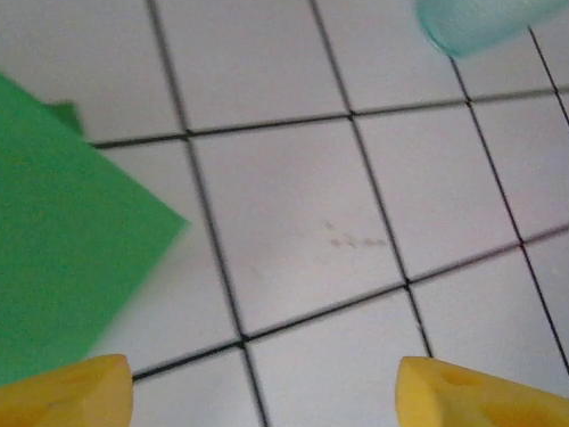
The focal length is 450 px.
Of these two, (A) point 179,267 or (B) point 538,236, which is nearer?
(A) point 179,267

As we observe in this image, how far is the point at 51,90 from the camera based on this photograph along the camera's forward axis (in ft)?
0.630

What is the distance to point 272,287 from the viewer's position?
21.5cm

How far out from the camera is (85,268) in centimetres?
15.5

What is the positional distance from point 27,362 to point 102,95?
11.8 cm

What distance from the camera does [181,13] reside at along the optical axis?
23.1 centimetres

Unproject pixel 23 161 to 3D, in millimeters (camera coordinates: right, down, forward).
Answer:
(-85, -17, 141)

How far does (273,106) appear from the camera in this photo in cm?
24.1

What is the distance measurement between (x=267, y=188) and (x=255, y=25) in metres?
0.095

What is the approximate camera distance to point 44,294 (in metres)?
0.148

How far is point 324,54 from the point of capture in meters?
0.266

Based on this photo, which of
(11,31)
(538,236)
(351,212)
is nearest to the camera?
(11,31)

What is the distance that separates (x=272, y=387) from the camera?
203 millimetres

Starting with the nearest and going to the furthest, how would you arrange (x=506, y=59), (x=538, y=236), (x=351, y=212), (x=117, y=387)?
(x=117, y=387) → (x=351, y=212) → (x=538, y=236) → (x=506, y=59)

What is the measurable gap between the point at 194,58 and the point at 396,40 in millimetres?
141

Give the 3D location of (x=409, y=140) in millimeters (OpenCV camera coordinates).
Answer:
(75, -44, 277)

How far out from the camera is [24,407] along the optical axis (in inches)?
2.67

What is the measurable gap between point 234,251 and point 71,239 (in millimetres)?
79

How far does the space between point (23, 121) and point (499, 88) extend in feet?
1.014

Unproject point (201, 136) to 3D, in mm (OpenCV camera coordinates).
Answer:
(-41, -38, 219)

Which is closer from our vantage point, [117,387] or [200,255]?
[117,387]

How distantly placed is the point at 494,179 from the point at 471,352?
0.114 m

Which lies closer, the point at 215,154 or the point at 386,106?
the point at 215,154
